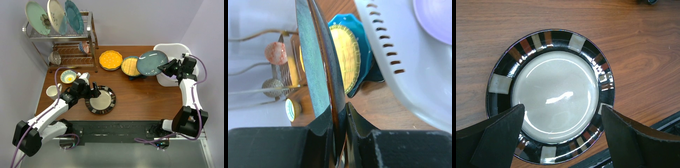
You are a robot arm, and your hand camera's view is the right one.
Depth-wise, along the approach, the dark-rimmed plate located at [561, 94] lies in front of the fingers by 3in.
